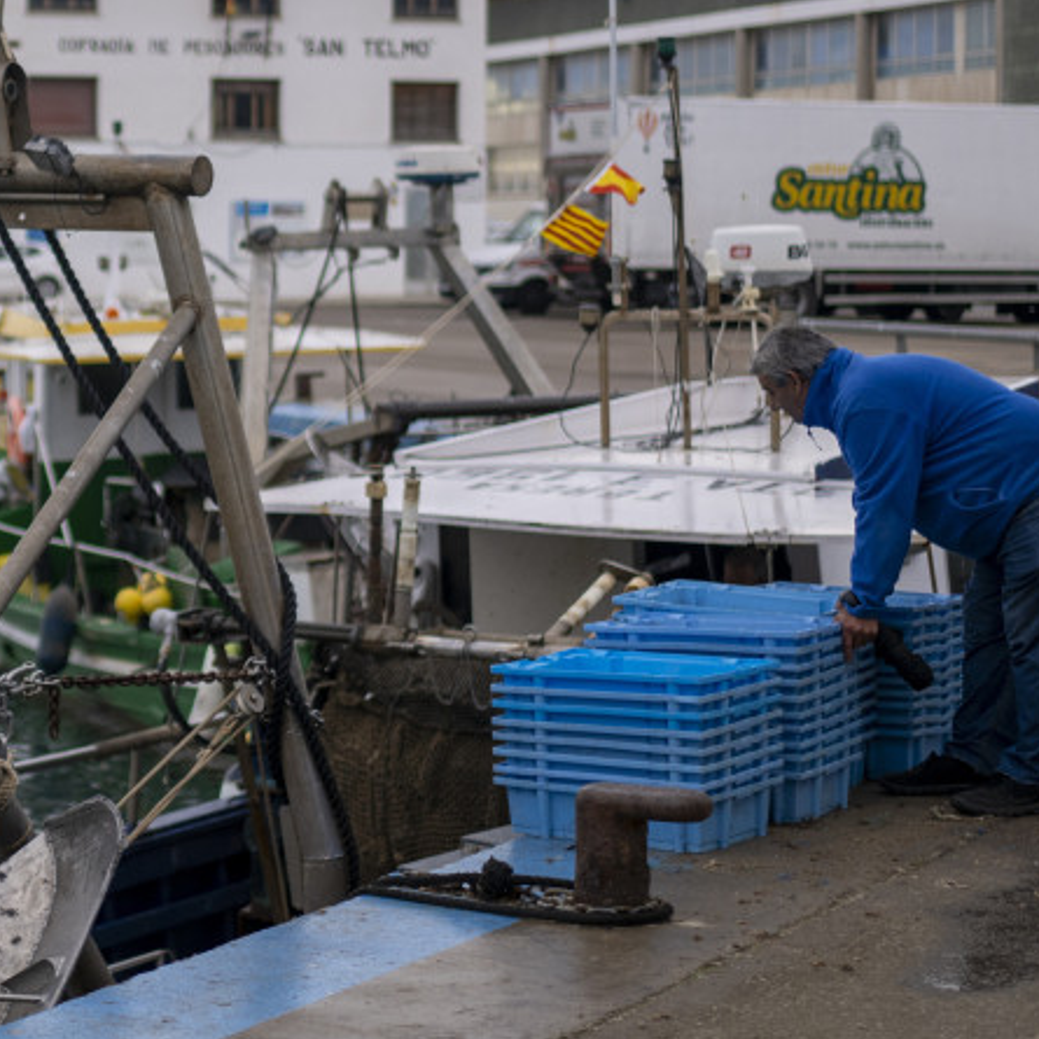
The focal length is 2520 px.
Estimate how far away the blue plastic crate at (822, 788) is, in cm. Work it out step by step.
Edges: (771, 798), (860, 781)
Real size ≈ 27.0 cm
Apparent size = √((860 − 771)² + (798 − 781)²) = 91 px
Depth = focal length × real size / apparent size = 2520 × 27.0 / 91 = 747.7 cm
